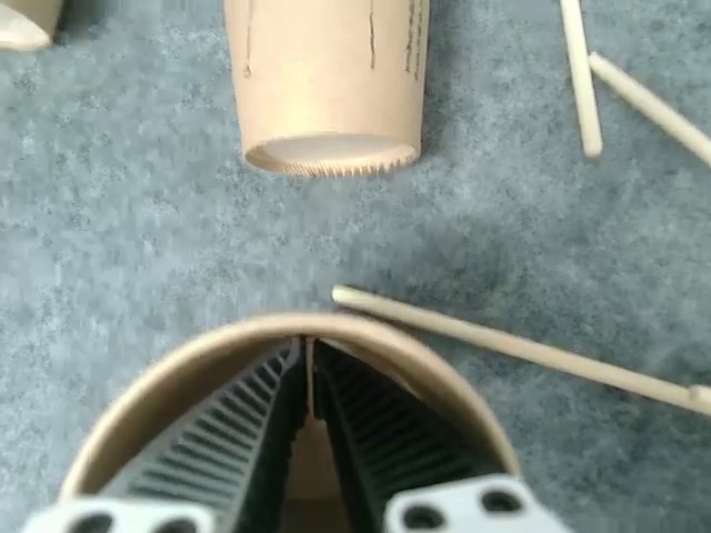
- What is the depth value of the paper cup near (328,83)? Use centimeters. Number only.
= 12
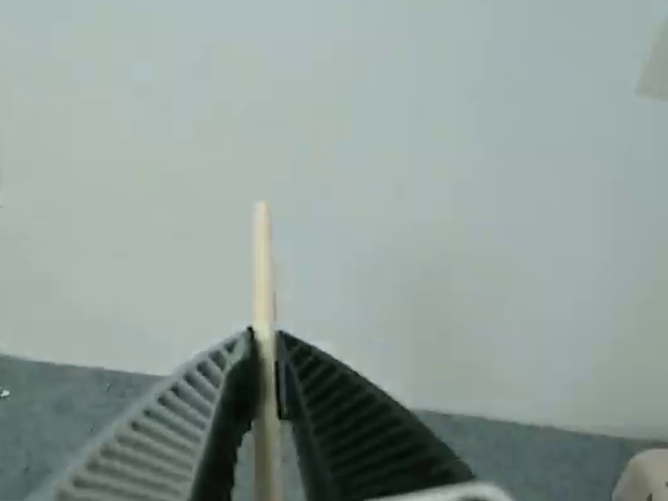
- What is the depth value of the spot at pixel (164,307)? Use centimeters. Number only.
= 60
